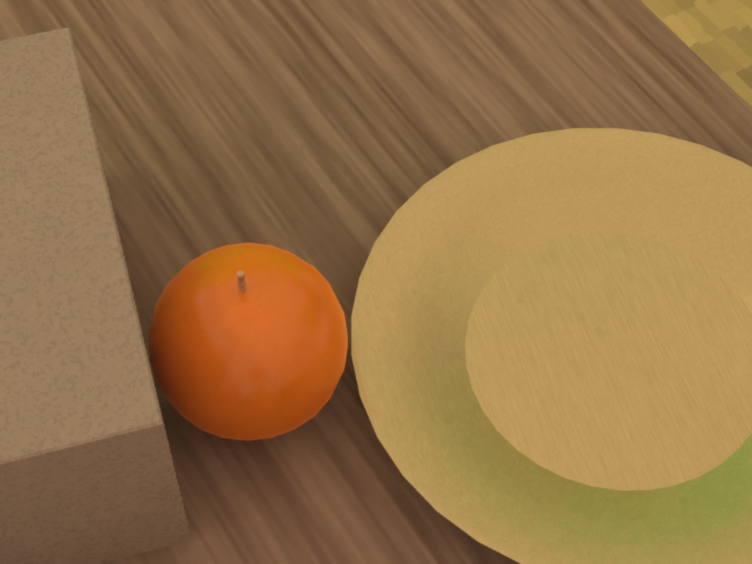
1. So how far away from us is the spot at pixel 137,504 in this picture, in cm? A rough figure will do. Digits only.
45
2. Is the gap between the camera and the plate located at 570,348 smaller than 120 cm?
yes
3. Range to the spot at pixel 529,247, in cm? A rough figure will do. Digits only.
55
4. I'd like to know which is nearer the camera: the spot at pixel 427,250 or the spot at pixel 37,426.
spot at pixel 37,426
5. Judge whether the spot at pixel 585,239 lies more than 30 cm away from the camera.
yes
